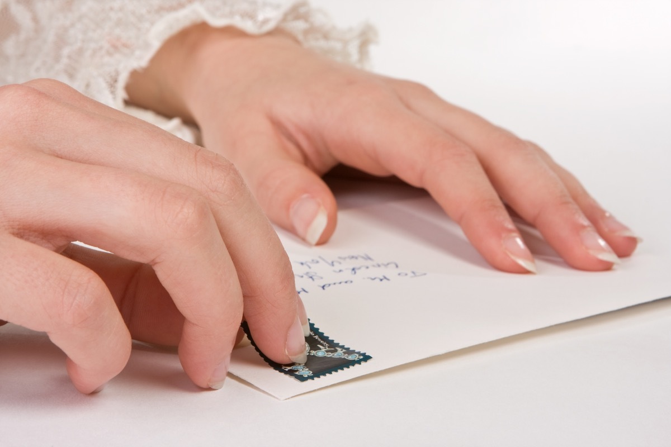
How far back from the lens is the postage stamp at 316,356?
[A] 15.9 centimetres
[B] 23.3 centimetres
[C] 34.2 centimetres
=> C
